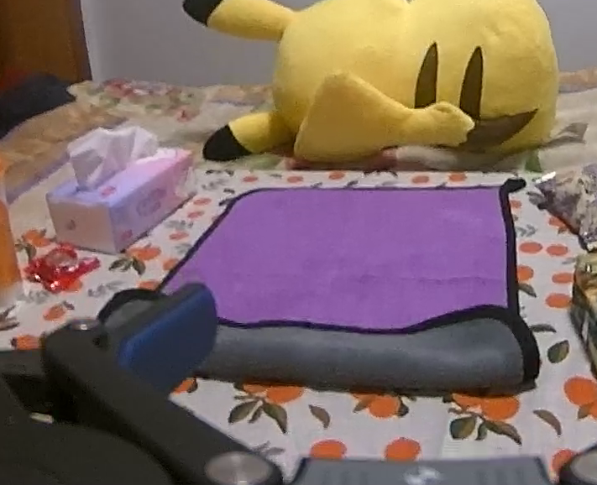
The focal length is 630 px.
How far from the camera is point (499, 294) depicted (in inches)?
18.24

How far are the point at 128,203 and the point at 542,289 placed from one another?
1.304 ft

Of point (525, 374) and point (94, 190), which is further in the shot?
point (94, 190)

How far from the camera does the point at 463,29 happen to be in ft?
2.380

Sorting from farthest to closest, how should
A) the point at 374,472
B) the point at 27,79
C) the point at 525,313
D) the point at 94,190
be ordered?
1. the point at 27,79
2. the point at 94,190
3. the point at 525,313
4. the point at 374,472

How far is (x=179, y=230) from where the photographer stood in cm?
64.7

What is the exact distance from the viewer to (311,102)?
0.736m

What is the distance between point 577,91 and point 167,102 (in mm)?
749

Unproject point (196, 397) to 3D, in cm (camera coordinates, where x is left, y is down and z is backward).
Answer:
(7.1, 10.5, -40.9)

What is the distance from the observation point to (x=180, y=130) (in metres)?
1.030

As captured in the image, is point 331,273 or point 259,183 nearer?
point 331,273

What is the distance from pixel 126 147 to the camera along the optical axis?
649 mm

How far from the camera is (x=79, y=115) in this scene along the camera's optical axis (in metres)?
1.055

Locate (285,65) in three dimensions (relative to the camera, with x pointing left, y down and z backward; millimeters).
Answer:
(22, -236, -811)

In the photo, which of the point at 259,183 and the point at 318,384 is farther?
the point at 259,183

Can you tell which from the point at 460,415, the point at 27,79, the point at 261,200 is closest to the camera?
the point at 460,415

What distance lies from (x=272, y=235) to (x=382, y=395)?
0.254 m

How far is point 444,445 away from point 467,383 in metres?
0.050

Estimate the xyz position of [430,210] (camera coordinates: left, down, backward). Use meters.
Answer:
(-0.132, -0.032, -0.615)

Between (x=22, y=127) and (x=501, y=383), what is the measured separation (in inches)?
35.49

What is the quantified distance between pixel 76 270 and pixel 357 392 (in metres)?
0.315

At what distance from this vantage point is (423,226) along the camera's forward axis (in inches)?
23.05

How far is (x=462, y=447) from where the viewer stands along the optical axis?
330 millimetres
